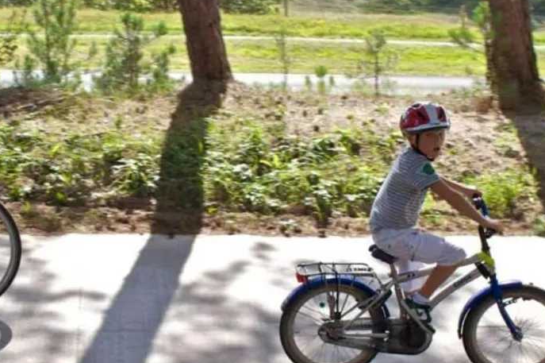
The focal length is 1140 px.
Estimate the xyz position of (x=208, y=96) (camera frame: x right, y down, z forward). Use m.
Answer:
(-0.67, -0.89, 11.84)

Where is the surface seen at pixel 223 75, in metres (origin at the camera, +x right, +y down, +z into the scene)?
(-0.54, -1.16, 12.46)

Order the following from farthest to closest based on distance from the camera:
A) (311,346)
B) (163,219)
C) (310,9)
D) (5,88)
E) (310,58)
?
(310,9), (310,58), (5,88), (163,219), (311,346)

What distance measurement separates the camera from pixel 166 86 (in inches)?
483

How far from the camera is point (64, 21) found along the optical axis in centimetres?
1240

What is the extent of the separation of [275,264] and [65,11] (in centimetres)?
577

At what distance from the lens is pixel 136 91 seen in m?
12.1

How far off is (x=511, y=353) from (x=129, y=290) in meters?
2.38

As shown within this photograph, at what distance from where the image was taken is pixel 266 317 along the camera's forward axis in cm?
675

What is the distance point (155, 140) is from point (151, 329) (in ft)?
12.3

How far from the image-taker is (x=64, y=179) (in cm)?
897

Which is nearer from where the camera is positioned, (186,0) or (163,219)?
(163,219)

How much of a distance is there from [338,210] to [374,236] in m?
3.12

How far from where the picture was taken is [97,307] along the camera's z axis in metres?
6.74

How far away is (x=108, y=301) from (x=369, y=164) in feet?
12.0

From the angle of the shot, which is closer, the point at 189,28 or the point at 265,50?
the point at 189,28

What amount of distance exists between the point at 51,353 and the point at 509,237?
405cm

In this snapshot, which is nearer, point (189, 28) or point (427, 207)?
point (427, 207)

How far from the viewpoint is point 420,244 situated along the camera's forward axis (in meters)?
5.79

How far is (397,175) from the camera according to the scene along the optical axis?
5822 mm

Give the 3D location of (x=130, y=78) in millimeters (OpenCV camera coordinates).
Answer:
(-1556, -1131, 12367)

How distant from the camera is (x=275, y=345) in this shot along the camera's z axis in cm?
634

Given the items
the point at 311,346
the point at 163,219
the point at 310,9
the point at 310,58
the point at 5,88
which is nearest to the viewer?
the point at 311,346
